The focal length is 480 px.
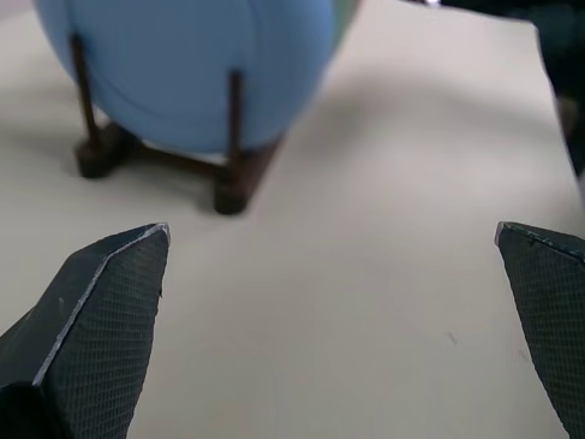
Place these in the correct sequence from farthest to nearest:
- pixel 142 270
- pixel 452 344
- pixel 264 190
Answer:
pixel 264 190 → pixel 452 344 → pixel 142 270

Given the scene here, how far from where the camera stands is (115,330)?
74 millimetres

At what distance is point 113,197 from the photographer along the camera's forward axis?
302 mm

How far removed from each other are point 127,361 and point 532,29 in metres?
0.795

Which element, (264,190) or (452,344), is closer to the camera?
(452,344)

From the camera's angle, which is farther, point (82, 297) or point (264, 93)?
point (264, 93)

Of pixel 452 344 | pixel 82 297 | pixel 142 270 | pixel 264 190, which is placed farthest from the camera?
pixel 264 190

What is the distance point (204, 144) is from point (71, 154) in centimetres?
10.0

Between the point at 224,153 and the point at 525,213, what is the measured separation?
0.216 meters

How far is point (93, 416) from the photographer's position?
0.066 m

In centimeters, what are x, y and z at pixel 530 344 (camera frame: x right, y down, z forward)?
(4.6, 2.4, 9.2)

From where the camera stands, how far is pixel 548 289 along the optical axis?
0.083m

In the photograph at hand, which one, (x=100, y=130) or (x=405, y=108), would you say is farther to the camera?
(x=405, y=108)

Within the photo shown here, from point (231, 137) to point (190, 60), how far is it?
0.050 metres

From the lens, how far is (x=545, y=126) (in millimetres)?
445

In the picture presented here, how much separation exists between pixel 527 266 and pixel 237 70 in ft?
0.680

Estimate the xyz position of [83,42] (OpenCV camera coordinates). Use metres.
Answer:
(-0.125, -0.106, 0.277)

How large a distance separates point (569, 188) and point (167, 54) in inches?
12.38

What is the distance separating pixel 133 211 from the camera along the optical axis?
0.294 meters

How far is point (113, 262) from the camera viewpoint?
0.075m

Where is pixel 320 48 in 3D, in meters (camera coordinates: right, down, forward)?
(0.015, -0.094, 0.259)

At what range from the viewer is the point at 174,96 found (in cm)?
28.8

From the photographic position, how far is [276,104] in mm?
274
